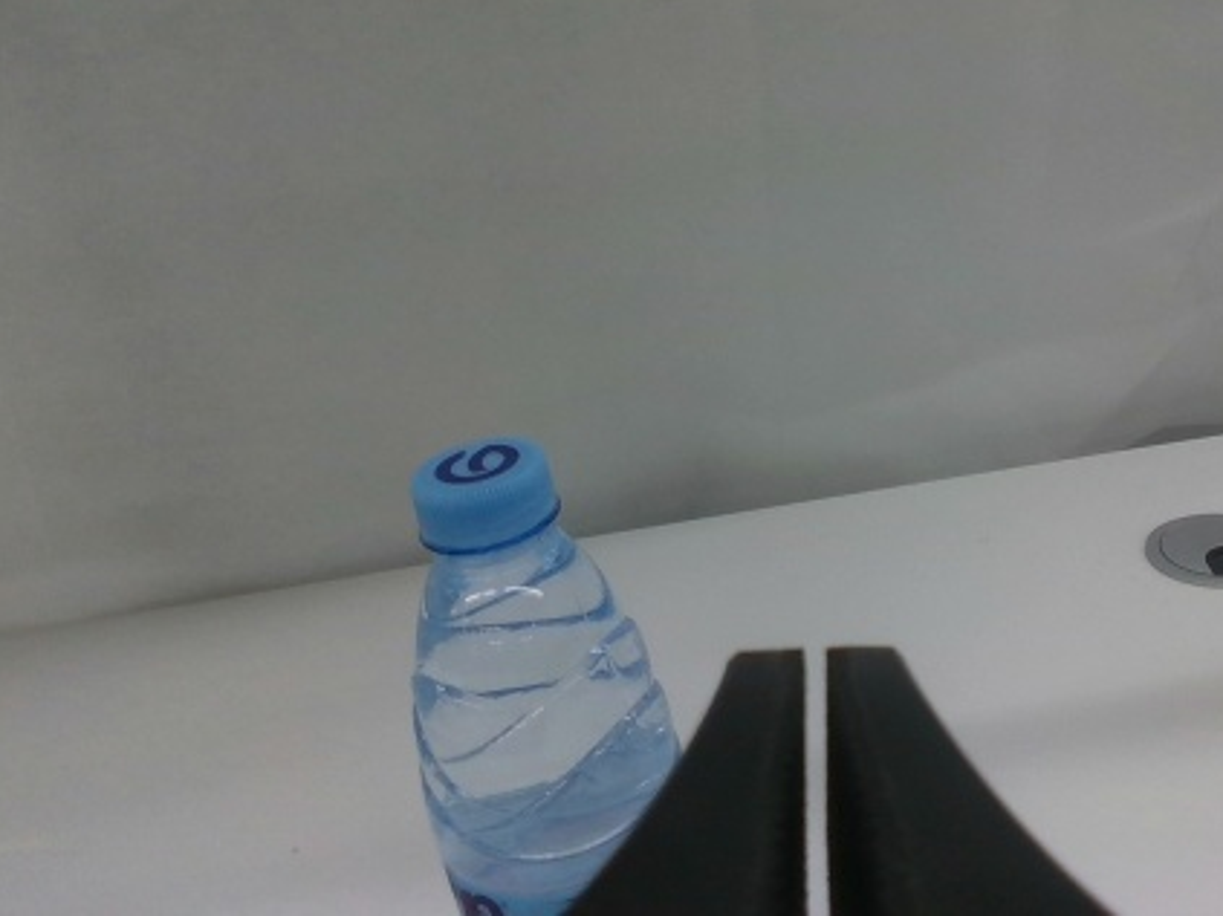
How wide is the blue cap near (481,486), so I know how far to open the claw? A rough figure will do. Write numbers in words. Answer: Twenty-nine millimetres
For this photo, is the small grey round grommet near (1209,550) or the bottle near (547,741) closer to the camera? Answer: The bottle
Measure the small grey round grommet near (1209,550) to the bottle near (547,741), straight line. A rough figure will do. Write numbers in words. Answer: Three hundred thirty-four millimetres
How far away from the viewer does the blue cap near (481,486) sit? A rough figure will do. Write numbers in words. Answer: Two hundred seventy-five millimetres
